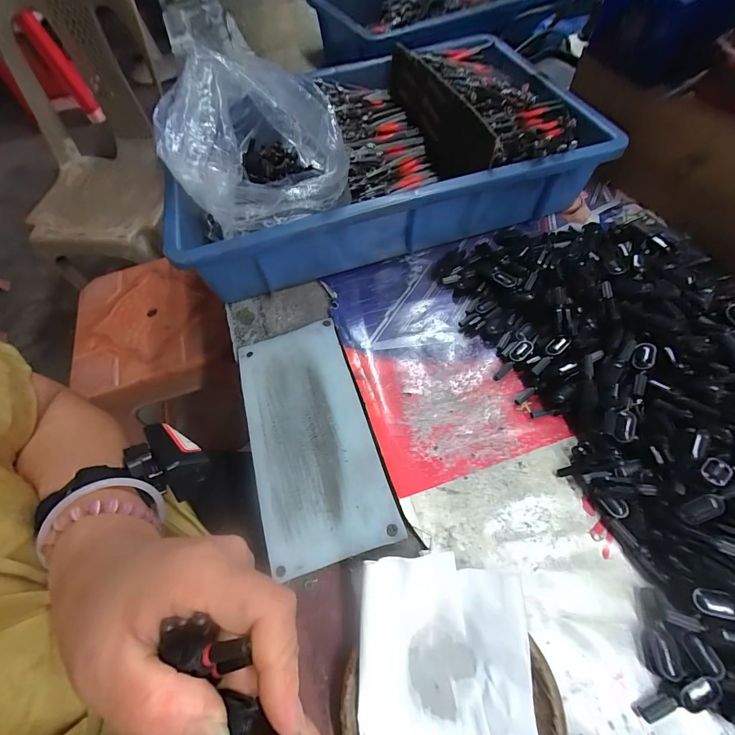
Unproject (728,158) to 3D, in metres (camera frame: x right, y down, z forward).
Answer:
(0.332, -0.192, 0.317)

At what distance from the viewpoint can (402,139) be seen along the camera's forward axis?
0.392 meters

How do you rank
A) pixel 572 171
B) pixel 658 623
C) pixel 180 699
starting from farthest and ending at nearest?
pixel 572 171 > pixel 658 623 > pixel 180 699

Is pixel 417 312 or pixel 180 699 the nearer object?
pixel 180 699

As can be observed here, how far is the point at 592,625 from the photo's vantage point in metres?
0.214

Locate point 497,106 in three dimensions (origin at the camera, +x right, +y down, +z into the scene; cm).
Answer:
(13.1, -26.4, 35.0)

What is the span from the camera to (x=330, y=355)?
31.4cm

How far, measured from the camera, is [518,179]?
12.63 inches

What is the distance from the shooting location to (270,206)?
0.915 feet

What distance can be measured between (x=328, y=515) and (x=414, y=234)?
275mm

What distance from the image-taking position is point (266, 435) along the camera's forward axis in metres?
0.282

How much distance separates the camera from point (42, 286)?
56.03 inches

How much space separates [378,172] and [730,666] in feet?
1.481

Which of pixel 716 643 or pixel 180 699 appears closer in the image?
pixel 180 699

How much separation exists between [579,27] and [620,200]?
0.351 m

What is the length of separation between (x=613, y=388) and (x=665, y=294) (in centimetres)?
9.2

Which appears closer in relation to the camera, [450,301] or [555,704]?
[555,704]

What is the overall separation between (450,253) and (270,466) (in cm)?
28.0

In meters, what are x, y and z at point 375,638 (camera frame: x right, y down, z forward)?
(0.005, 0.158, 0.201)

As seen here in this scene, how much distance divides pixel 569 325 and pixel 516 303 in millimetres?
51

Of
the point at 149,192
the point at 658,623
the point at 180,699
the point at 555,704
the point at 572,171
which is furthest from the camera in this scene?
the point at 149,192

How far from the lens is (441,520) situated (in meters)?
0.247

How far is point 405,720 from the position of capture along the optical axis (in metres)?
0.188
